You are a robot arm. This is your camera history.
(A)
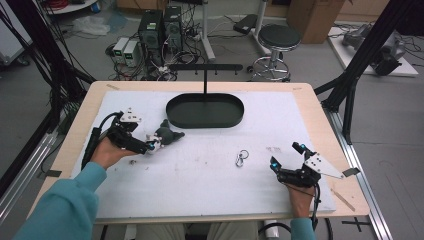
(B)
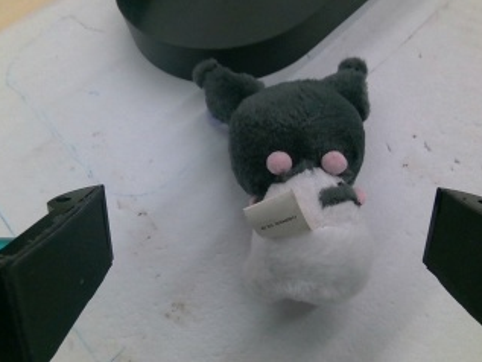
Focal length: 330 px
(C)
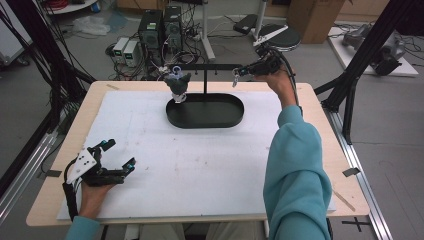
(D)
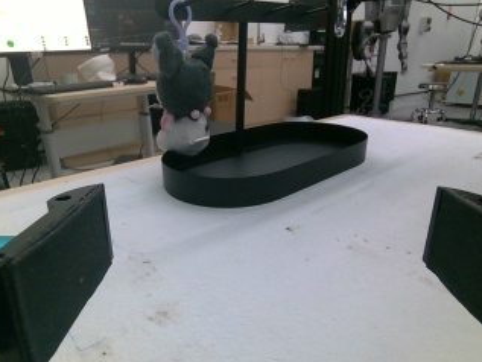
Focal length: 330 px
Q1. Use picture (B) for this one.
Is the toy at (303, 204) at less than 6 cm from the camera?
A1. no

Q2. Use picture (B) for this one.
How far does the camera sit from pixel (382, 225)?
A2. 17.0 cm

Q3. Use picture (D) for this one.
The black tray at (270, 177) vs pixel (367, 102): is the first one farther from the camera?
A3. no

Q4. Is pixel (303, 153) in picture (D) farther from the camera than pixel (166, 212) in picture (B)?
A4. yes

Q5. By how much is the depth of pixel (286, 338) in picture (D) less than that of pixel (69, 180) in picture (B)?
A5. 2.9 cm

